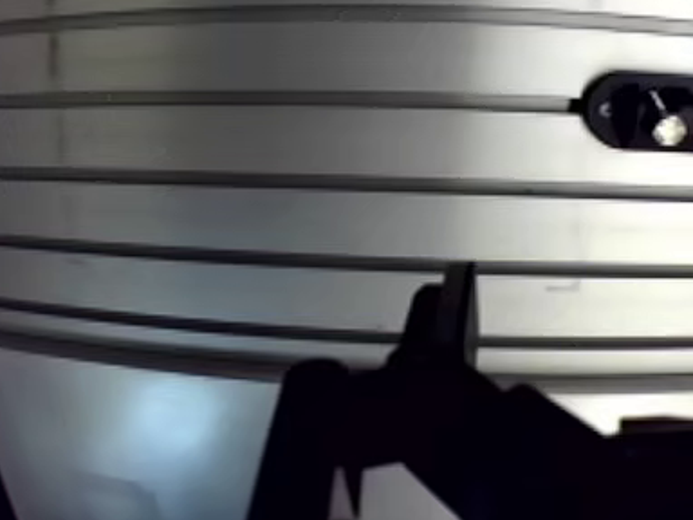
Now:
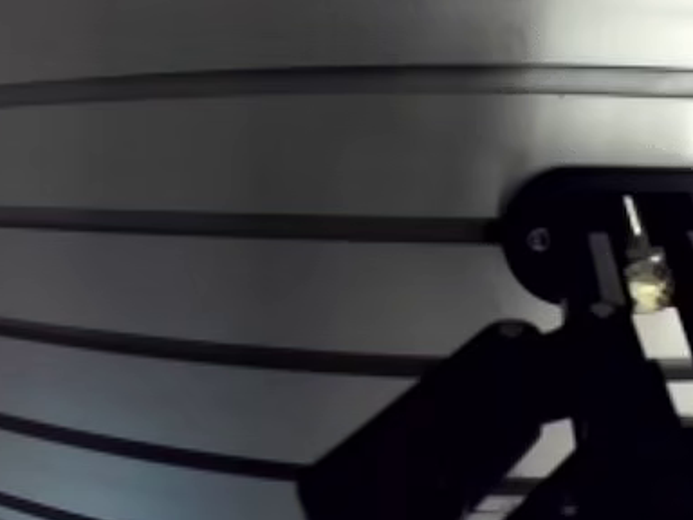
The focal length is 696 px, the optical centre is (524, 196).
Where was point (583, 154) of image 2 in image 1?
[629, 65]
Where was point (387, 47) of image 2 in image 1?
out of view
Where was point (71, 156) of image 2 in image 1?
[296, 55]
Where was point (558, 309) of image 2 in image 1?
[615, 149]
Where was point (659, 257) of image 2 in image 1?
[674, 117]
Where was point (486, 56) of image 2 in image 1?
[577, 8]
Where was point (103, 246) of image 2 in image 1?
[316, 115]
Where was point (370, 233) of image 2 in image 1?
[503, 107]
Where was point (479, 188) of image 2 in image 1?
[568, 81]
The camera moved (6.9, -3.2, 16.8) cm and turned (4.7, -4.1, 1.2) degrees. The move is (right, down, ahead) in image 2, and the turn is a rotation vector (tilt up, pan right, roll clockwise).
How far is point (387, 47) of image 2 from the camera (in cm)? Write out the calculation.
In image 1: out of view, so can't triangulate
Estimated depth ≈ 21.8 cm
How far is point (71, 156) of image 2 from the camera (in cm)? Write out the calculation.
In image 1: (296, 55)
Lens distortion: too large to triangulate
Estimated depth ≈ 22.4 cm
